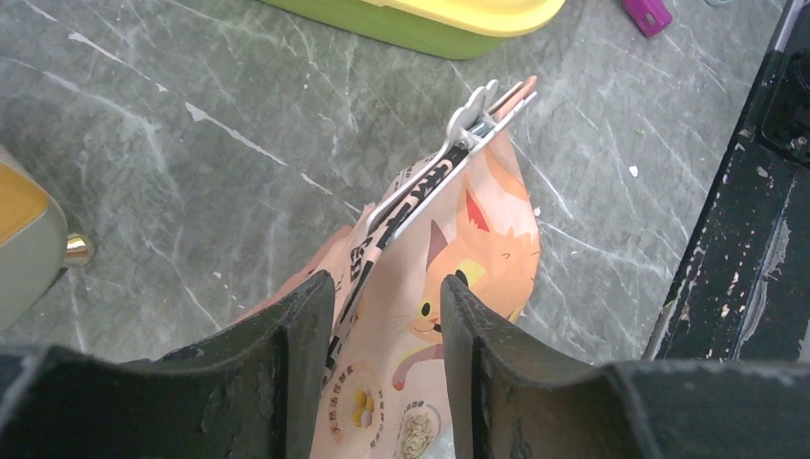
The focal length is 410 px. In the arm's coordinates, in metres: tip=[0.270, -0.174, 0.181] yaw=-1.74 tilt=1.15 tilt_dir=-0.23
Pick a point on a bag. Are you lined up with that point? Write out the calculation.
Bag: pixel (451, 224)
Going straight down, the gripper lands at: (379, 294)
Offset right in the image ≈ 0.038 m
Offset up in the image ≈ 0.039 m
Image right, in the arm's axes = (cos(yaw), sin(yaw)) = (cos(-1.74), sin(-1.74)) = (-0.168, -0.986)
Image up, in the arm's axes = (-sin(yaw), cos(yaw)) = (0.986, -0.168)
Move = offset right × image right + offset up × image up = 0.038 × (-0.168, -0.986) + 0.039 × (0.986, -0.168) = (0.032, -0.044) m
Goal = tip + move = (0.270, -0.174) + (0.032, -0.044) = (0.302, -0.218) m
Length of the move = √(0.032² + (-0.044)²) = 0.054 m
Lined up (within 0.02 m)? 0.054 ≥ 0.02, so no
